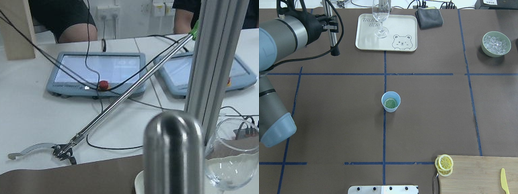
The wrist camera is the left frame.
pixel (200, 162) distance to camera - 0.101 metres
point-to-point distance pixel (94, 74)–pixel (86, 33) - 0.259 metres
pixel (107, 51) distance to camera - 1.024 metres
